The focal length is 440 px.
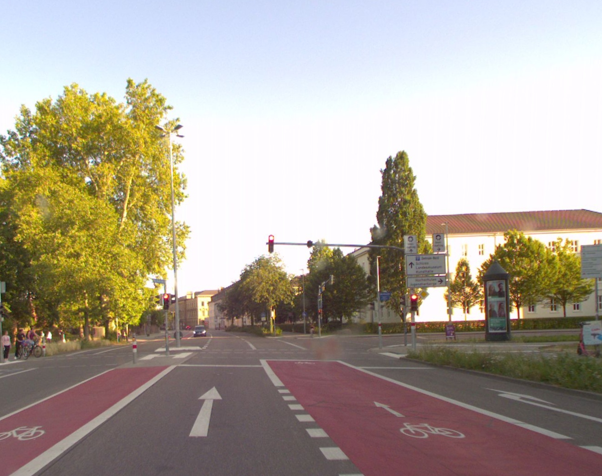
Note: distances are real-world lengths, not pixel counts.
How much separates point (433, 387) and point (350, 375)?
115 inches

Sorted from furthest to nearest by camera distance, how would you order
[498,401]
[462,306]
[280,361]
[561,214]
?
[561,214] > [462,306] > [280,361] > [498,401]

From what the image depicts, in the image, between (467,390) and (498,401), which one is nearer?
(498,401)

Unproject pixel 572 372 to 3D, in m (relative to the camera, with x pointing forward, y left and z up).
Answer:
(11.29, -6.18, -3.17)

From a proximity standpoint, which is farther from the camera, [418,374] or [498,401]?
[418,374]

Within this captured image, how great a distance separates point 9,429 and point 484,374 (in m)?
13.0

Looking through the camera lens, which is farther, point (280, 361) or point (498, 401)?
point (280, 361)

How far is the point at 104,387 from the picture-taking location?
10201 millimetres

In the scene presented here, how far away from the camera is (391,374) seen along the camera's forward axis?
1429 cm

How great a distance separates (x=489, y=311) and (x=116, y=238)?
3266 cm

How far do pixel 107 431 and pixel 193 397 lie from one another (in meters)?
3.12

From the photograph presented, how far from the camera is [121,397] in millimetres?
8535

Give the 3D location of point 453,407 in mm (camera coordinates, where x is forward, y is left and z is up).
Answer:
(8341, -2726, -3076)

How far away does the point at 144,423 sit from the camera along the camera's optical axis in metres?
6.24

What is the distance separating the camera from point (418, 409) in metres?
8.00

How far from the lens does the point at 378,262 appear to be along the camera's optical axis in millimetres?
57146

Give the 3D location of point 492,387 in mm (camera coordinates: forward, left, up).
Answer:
(11524, -4595, -3681)

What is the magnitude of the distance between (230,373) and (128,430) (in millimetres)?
7626

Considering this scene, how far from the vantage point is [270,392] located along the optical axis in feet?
31.6

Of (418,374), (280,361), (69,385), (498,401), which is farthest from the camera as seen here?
(280,361)

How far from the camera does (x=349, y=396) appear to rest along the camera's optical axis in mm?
9355

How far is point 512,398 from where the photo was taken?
9.75 m

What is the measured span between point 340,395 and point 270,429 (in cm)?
361
